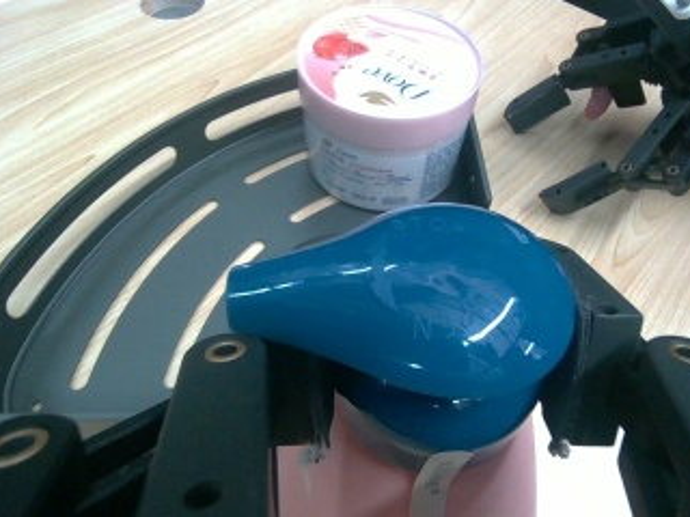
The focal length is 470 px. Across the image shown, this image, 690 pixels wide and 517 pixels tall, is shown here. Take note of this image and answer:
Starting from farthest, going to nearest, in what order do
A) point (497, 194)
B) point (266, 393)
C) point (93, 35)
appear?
point (93, 35) → point (497, 194) → point (266, 393)

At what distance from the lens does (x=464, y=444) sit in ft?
0.236

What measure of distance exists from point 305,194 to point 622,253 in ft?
0.621

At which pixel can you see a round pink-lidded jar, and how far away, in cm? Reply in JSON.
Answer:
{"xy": [387, 102], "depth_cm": 22.0}

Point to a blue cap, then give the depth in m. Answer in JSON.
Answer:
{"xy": [415, 313], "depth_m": 0.069}

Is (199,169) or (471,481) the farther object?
(199,169)

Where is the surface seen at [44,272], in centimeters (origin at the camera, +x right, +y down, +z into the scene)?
(-14.4, 0.7, 23.8)

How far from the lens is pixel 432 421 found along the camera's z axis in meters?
0.073

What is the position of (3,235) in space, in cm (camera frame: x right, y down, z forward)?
(-18.1, -1.2, 26.5)

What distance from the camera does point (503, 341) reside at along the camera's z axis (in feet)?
0.221

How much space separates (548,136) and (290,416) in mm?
297

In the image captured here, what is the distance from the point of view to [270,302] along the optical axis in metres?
0.076

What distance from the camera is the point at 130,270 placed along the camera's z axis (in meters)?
0.252

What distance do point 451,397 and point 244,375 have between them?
0.030m

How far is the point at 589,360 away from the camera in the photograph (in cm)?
7.3

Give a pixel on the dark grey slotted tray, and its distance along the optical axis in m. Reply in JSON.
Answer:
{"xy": [67, 324], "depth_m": 0.235}

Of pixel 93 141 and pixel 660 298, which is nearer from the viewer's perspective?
pixel 660 298

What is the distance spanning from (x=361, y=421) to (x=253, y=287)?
2.9cm

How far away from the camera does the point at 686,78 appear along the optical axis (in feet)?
0.733

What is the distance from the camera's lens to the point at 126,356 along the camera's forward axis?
0.227m
